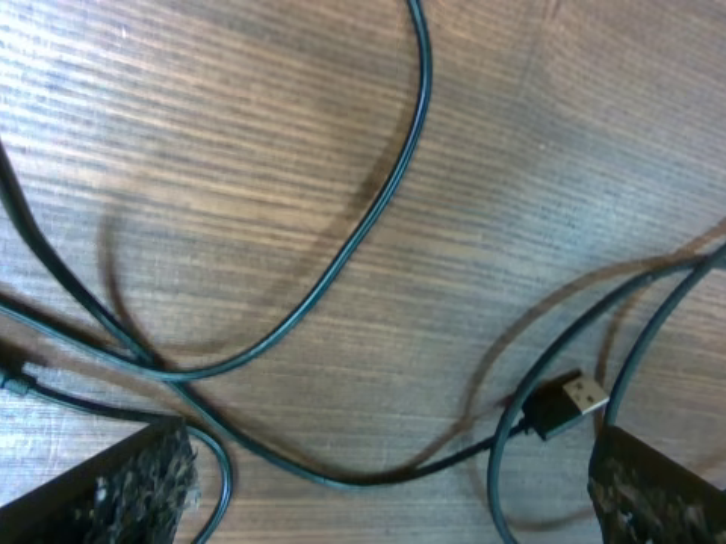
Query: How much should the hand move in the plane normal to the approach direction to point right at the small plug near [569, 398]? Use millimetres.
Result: 61 mm right; 43 mm down.
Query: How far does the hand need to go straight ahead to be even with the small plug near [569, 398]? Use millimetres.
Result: 65 mm.
